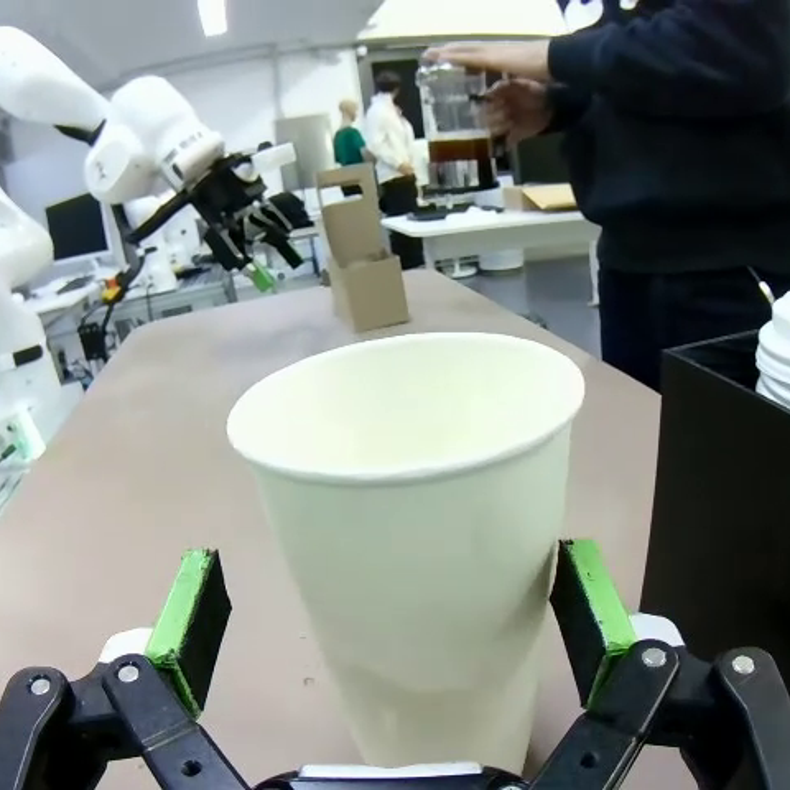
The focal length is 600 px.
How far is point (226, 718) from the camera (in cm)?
24.7
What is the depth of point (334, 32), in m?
5.38
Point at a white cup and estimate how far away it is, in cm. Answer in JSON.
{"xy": [415, 496], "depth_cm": 10.9}
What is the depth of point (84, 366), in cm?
246.0
